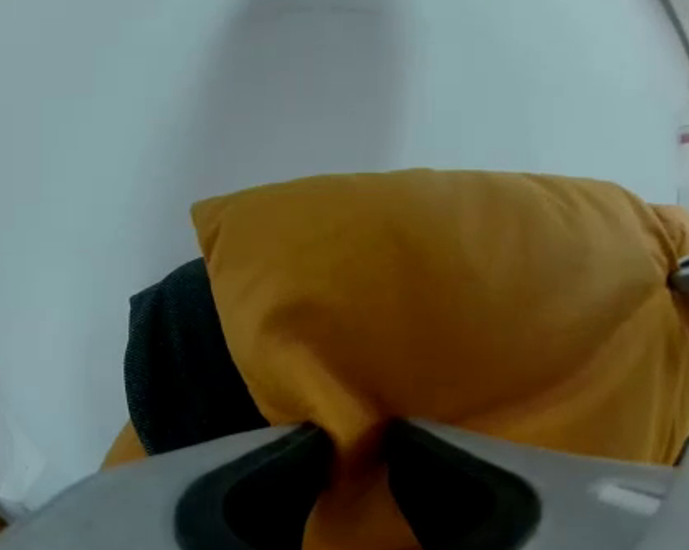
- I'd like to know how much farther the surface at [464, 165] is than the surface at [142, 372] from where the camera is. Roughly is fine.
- ~16 centimetres
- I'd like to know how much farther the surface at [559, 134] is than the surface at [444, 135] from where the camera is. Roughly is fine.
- ~5 centimetres
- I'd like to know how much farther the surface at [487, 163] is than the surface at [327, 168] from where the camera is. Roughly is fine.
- ~5 centimetres
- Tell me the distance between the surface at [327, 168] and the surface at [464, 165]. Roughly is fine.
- ~19 centimetres
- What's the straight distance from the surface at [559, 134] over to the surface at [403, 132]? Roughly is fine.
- ~34 centimetres
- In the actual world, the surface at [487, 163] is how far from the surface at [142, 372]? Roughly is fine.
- ~46 centimetres
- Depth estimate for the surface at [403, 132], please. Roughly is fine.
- ~29 centimetres
